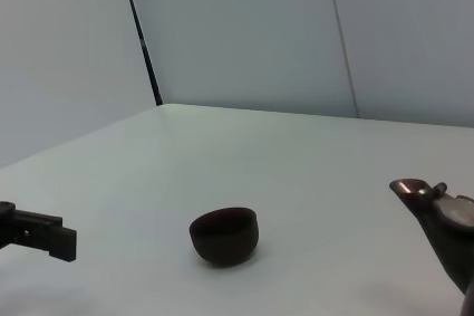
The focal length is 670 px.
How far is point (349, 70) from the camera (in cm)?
75.5
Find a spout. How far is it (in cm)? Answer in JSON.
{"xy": [439, 211], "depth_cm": 31.4}
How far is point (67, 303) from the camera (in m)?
0.504
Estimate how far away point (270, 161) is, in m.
0.698
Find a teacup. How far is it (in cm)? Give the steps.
Pixel: (223, 236)
Edges: (191, 237), (258, 237)
Size in the image = 258 - 191 = 67 px
True size ≈ 4.9 cm
Distance = focal length · true size / size in the image = 670 · 4.9 / 67 = 49.0 cm
